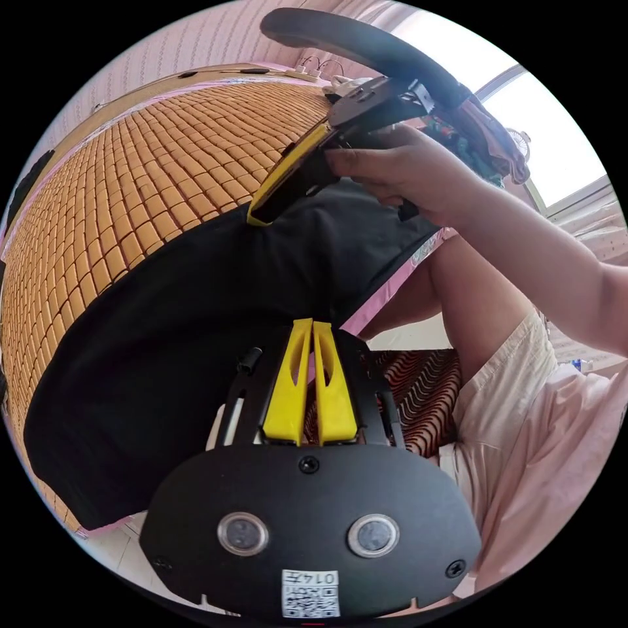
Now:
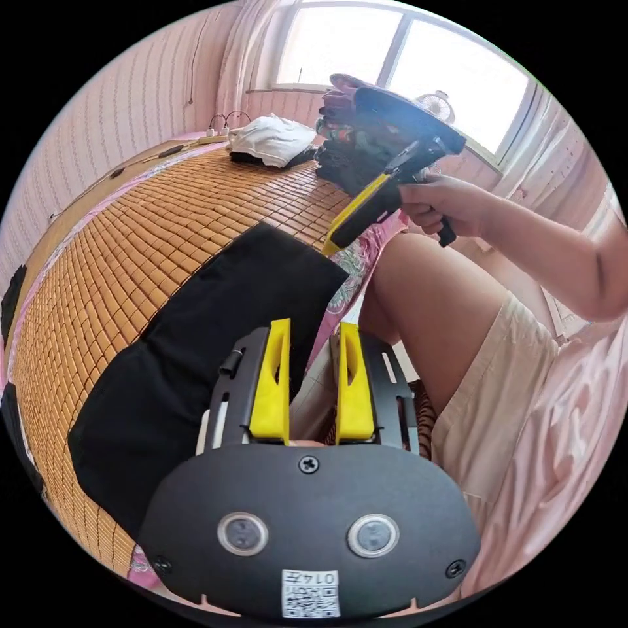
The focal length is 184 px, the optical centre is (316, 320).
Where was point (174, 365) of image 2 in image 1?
[290, 244]
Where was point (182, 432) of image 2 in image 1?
[284, 319]
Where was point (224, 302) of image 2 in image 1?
[349, 212]
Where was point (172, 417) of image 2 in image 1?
[274, 298]
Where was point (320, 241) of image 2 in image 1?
hidden
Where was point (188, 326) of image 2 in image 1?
[311, 214]
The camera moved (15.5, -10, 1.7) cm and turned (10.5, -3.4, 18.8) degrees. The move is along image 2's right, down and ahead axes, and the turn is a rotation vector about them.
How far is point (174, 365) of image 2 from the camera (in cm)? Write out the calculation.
Same point in image 1: (290, 244)
Lens distortion: too large to triangulate
Depth by eye ≈ 20.5 cm
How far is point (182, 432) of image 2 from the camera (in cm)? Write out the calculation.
Same point in image 1: (284, 319)
Lens distortion: too large to triangulate
Depth by eye ≈ 17.3 cm
